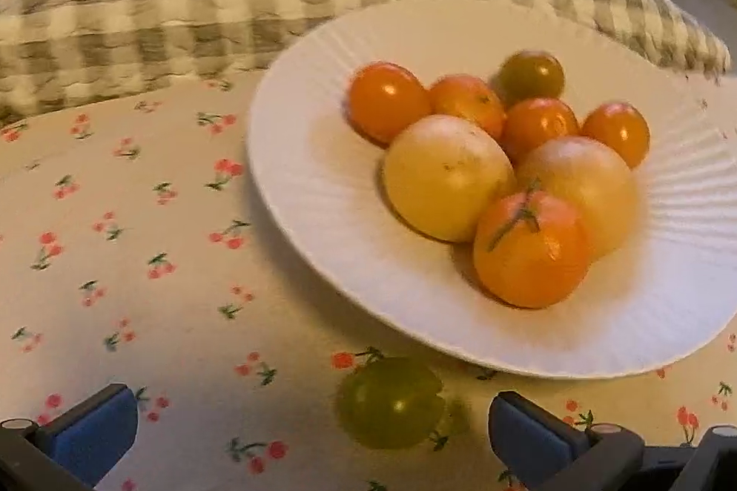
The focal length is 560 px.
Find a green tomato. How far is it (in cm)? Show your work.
Location: (389, 402)
Endpoints: (336, 403), (445, 403)
Size in pixels = 445 - 336 = 109 px
Actual size ≈ 3.4 cm
Distance = focal length × actual size / size in pixels = 560 × 3.4 / 109 = 17.5 cm
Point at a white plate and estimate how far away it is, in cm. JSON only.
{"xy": [653, 302], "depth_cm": 16.6}
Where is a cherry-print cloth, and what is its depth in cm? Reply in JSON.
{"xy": [47, 262], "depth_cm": 21.6}
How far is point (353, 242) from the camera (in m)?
0.179
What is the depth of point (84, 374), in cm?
18.6
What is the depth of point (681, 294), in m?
0.163
